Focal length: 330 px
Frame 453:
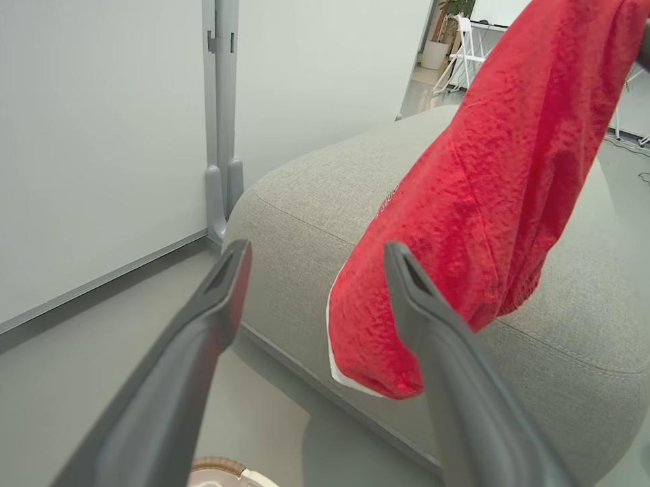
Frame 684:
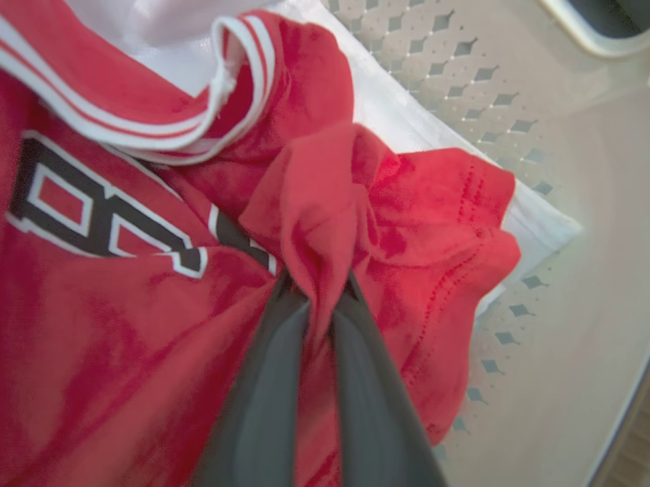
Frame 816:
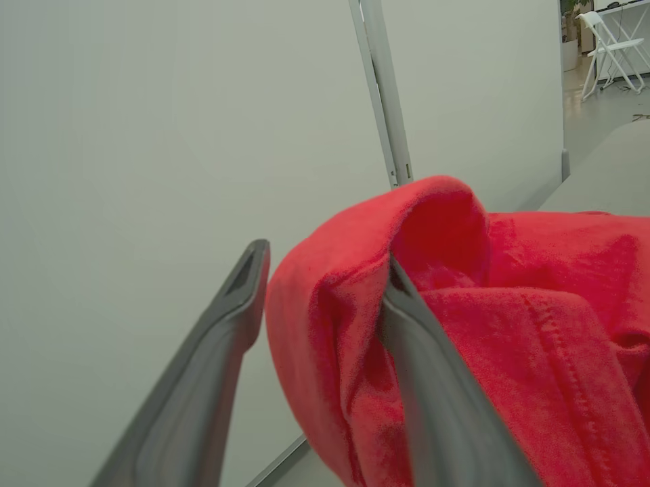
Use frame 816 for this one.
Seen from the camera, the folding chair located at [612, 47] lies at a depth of 283cm.
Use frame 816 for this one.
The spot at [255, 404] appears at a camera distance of 61cm.
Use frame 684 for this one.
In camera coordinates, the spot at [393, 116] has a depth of 15cm.
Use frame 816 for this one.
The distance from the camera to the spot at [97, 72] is 38cm.
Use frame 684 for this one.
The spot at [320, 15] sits 14cm from the camera.
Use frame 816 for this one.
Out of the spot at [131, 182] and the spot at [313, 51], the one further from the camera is the spot at [313, 51].
